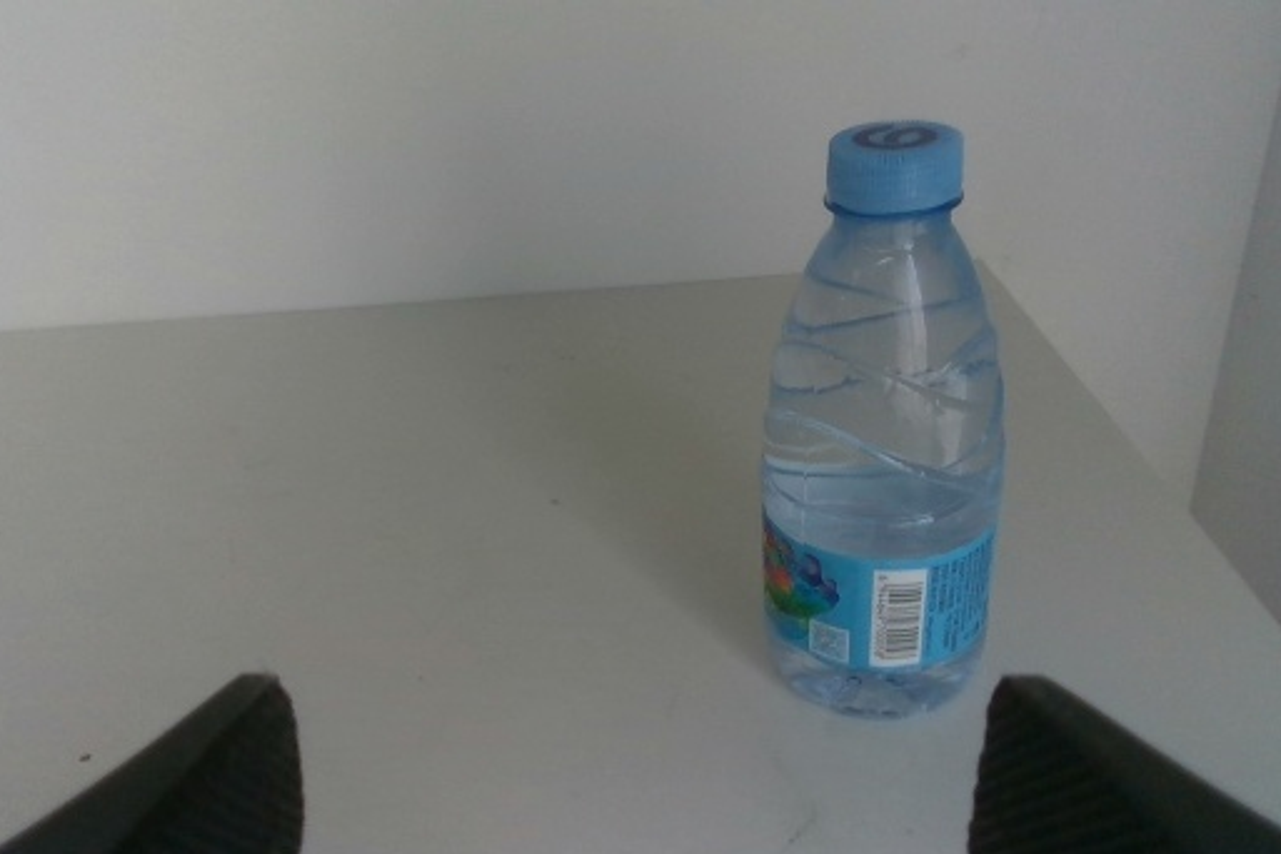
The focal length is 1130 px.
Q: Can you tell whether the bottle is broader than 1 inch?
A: yes
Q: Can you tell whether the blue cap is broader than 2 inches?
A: no
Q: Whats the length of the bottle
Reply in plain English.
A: It comes to about 6.6 inches.
